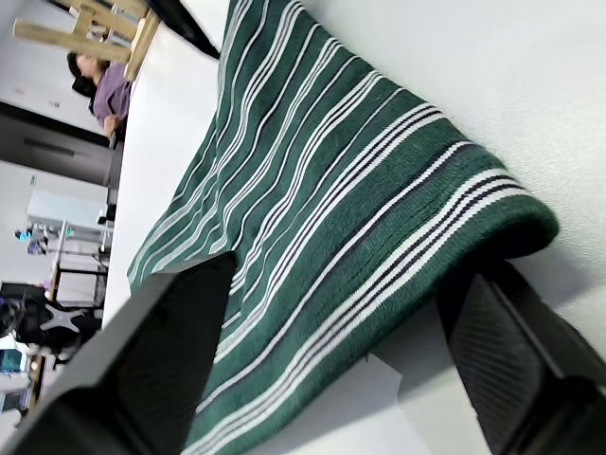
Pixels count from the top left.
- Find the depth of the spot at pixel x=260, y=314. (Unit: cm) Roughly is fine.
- Its depth is about 13 centimeters.
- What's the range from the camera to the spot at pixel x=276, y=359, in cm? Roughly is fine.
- About 12 centimeters.
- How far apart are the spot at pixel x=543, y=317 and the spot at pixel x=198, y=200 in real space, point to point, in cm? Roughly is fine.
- It comes to 25 centimeters.
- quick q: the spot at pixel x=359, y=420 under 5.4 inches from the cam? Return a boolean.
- True
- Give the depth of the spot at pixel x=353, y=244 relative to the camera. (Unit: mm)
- I'd say 97 millimeters.
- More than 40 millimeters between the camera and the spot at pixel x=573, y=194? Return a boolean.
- True
